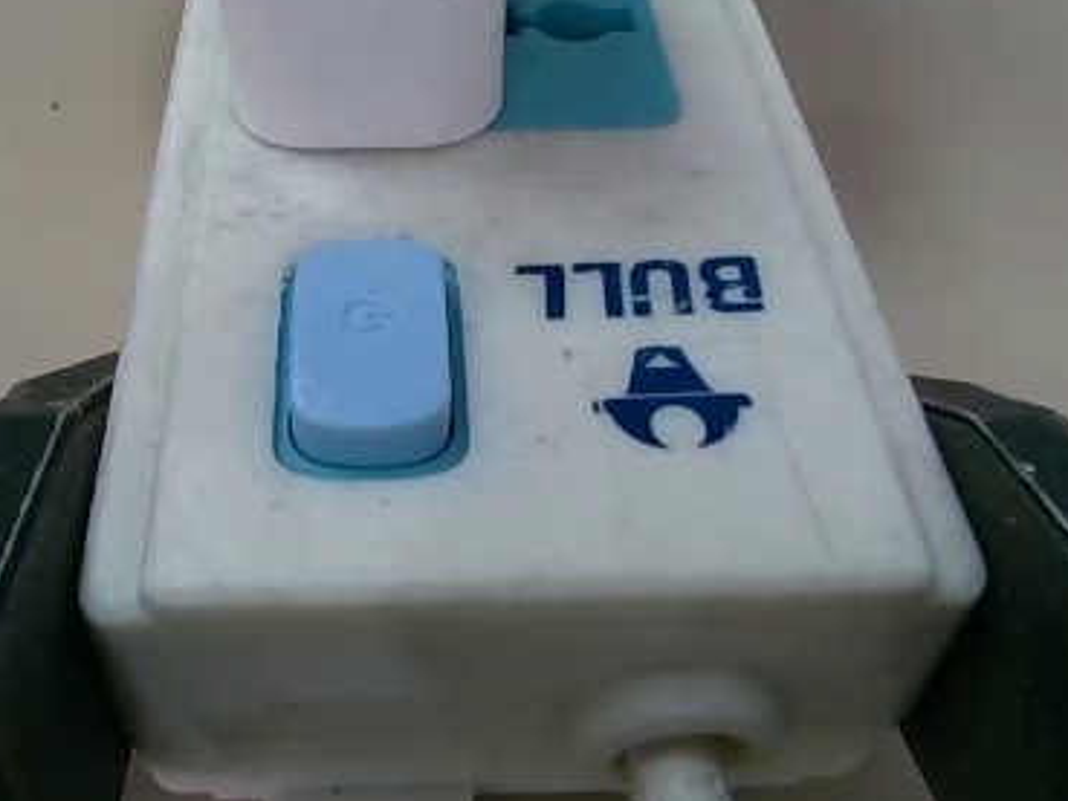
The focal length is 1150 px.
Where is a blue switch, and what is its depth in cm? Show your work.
Pixel: (366, 380)
Opposite edges: (285, 355), (450, 355)
Span in the image = 450 − 285 = 165 px
Real span ≈ 1.1 cm
Depth = focal length × real span / span in the image = 1150 × 1.1 / 165 = 7.7 cm
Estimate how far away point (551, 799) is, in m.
0.096
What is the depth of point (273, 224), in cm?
8.6
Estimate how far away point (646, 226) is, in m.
0.086
